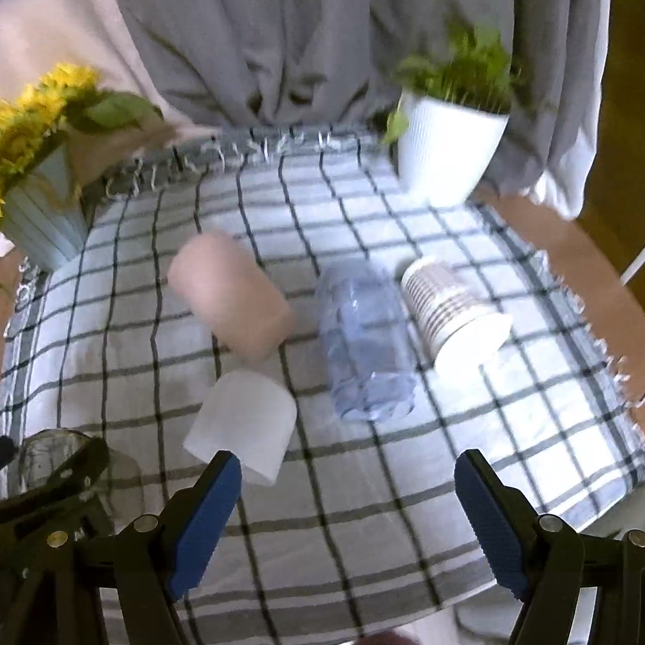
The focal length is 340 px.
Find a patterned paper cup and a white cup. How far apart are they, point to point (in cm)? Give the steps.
Patterned paper cup: pixel (463, 330), depth ≈ 24.1 cm
White cup: pixel (246, 414), depth ≈ 20.2 cm
Offset across the image ≈ 15.9 cm
Depth offset = 24.1 - 20.2 = 3.9 cm
Distance = sqrt(offset across the image^2 + depth offset^2) = sqrt(15.9^2 + 3.9^2) = 16.4 cm
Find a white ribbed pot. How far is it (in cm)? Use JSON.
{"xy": [447, 146], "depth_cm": 32.4}
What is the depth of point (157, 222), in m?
0.366
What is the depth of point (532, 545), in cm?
6.2
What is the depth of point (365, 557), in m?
0.214
